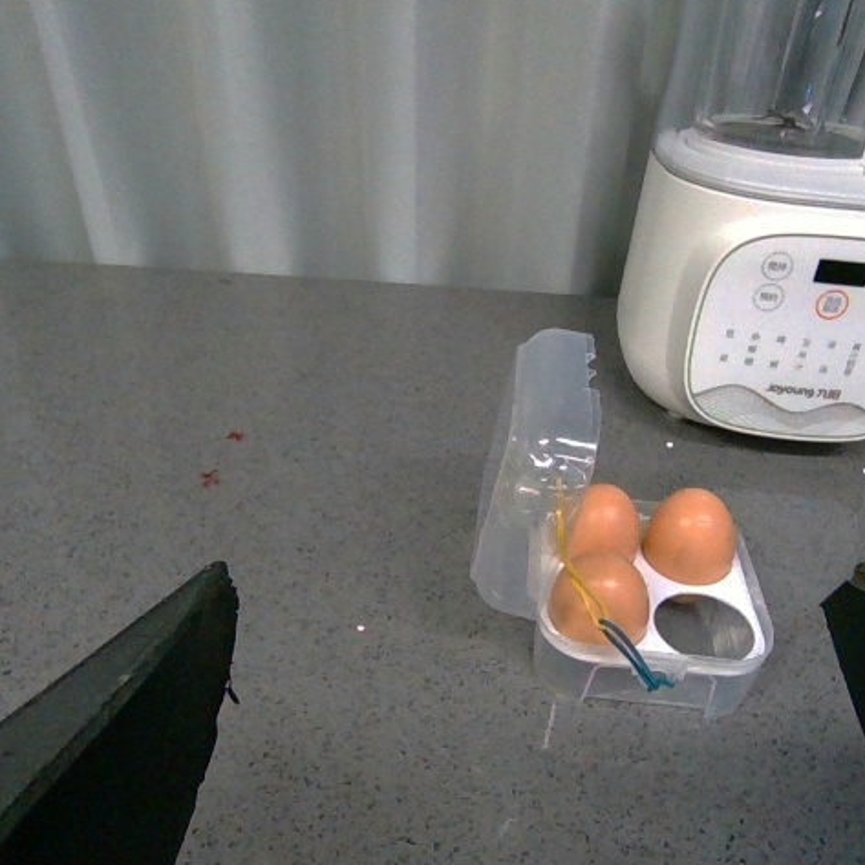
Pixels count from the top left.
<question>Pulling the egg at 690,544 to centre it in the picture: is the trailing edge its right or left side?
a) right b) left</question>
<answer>a</answer>
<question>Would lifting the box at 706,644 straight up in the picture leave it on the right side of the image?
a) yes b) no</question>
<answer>a</answer>
